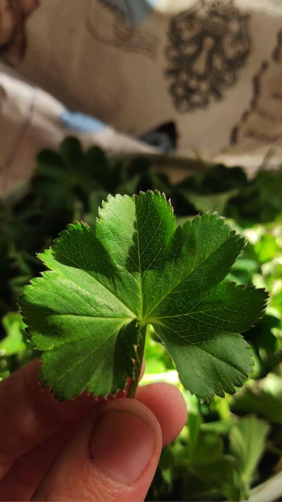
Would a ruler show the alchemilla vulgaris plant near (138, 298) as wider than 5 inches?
no
